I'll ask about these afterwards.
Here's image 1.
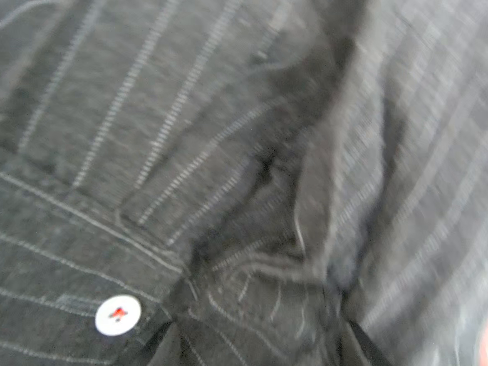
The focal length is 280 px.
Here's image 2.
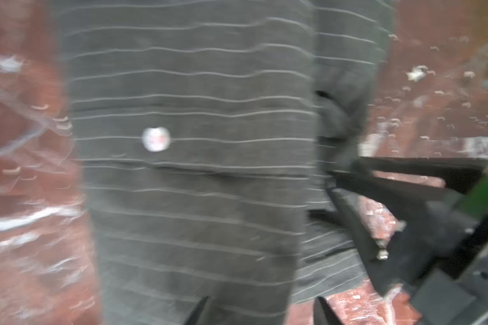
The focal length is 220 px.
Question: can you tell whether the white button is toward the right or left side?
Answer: Left.

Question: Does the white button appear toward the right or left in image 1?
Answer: Left.

